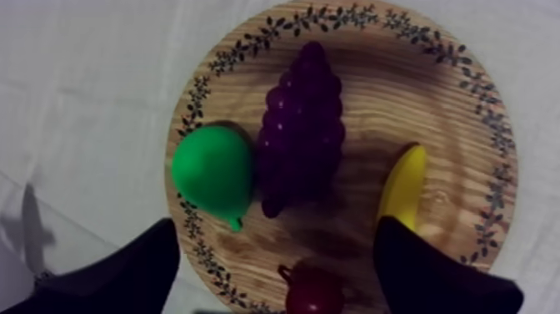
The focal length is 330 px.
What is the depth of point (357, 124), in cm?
25.1
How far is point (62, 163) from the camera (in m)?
0.346
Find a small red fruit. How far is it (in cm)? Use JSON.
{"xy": [312, 291], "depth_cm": 23.0}
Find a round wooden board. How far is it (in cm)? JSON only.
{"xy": [450, 125], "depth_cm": 22.9}
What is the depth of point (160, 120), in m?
0.299
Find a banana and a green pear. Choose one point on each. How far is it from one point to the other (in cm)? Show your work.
Banana: pixel (404, 188), depth ≈ 21.9 cm
Green pear: pixel (212, 171), depth ≈ 23.0 cm
Offset in the image plane ≈ 13.7 cm
Depth offset = 23.0 − 21.9 = 1.1 cm
Distance = √(offset in the image plane² + depth offset²) = √(13.7² + 1.1²) = 13.7 cm
